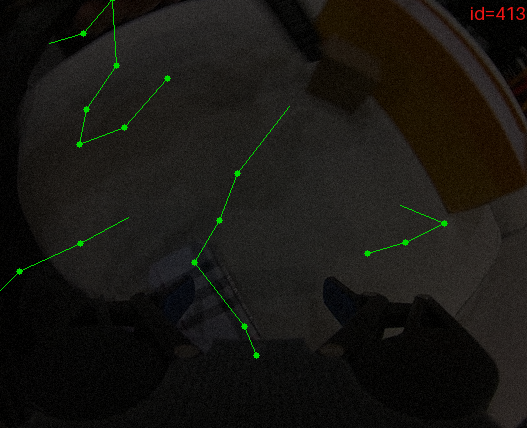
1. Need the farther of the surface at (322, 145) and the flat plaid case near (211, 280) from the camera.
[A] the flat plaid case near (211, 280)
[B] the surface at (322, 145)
[B] the surface at (322, 145)
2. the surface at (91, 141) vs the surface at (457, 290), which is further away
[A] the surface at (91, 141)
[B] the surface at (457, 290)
[B] the surface at (457, 290)
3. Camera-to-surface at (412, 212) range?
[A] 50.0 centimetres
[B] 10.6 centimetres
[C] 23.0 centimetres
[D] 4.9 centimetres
[C] 23.0 centimetres
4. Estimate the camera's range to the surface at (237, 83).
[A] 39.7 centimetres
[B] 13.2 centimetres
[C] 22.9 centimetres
[C] 22.9 centimetres
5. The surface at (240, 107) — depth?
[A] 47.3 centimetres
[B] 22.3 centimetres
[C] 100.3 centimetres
[B] 22.3 centimetres
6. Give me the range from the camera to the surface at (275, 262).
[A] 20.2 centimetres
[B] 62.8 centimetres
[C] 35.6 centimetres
[A] 20.2 centimetres
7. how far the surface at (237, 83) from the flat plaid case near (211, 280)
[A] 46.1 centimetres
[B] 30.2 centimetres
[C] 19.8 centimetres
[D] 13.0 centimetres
[C] 19.8 centimetres
